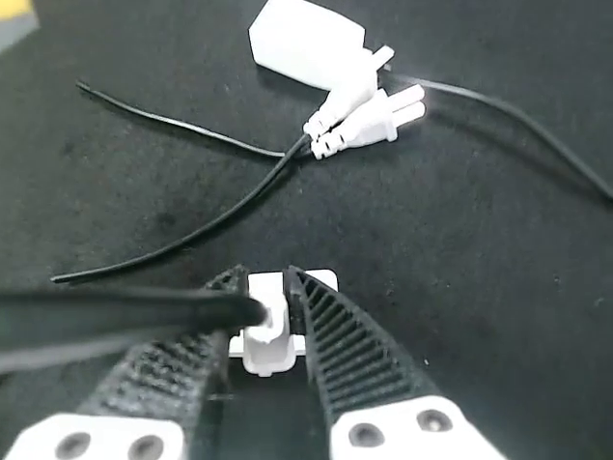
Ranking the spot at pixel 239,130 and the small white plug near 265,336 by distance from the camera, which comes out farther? The spot at pixel 239,130 is more distant.
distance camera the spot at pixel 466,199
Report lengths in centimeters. I'd estimate 19.2 cm.
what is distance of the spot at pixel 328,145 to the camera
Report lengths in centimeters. About 19.7 cm.
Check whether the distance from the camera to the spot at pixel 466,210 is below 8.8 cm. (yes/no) no
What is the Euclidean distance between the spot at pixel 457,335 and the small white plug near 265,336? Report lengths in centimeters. roughly 9.0 cm
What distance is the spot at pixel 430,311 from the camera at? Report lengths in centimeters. I'd say 17.8 cm.
